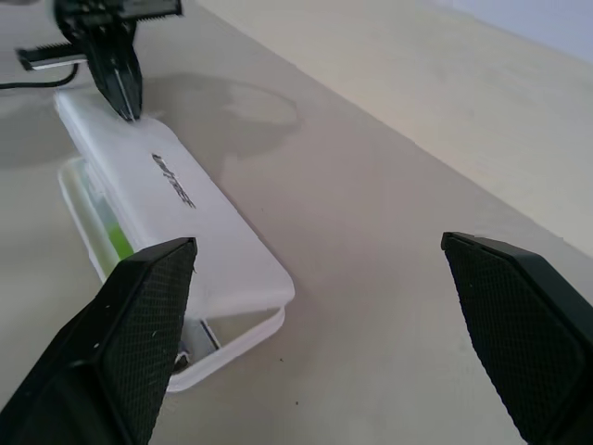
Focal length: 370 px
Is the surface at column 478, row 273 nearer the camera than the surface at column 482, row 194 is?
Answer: Yes.
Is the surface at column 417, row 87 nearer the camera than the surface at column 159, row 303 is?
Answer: No.
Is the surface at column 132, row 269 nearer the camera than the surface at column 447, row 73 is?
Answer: Yes.
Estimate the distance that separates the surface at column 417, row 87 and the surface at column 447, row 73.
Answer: 2.8 inches.
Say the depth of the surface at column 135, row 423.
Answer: 2.5 inches.
